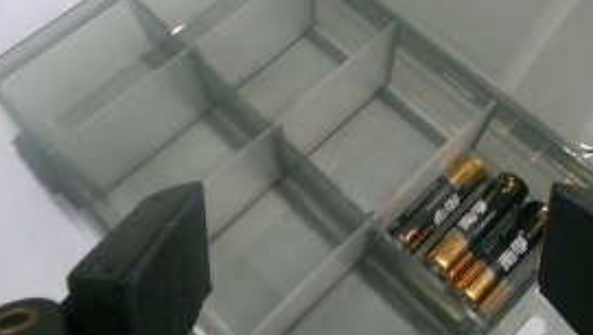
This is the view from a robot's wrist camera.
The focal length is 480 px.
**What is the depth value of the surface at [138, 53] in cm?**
Approx. 23.5 centimetres.

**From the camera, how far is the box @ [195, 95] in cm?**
Approx. 20.6 centimetres.

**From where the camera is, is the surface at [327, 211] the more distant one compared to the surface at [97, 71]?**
Nope.

